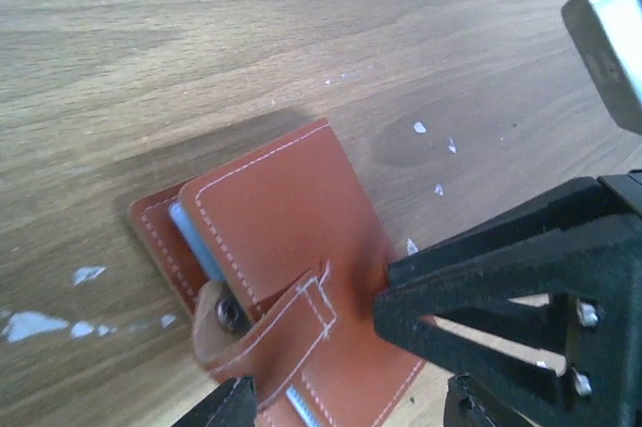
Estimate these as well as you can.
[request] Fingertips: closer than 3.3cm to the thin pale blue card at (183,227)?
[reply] No.
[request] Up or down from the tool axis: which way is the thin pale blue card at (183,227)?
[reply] Up.
